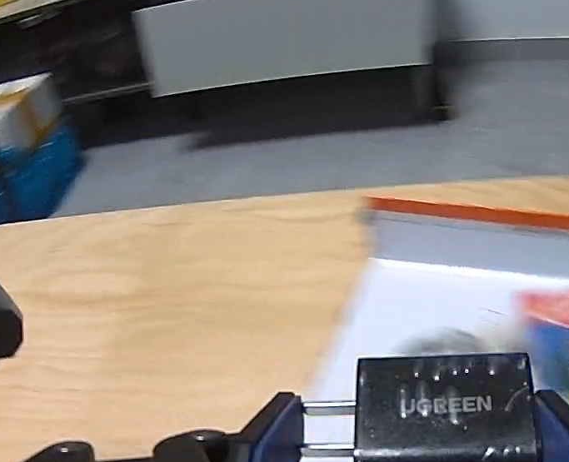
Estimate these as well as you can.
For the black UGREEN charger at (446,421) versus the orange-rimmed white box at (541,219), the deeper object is the orange-rimmed white box.
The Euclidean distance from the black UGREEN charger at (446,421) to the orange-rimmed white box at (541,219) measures 28.5 centimeters.
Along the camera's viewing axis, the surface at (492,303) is 36.5 centimeters out.
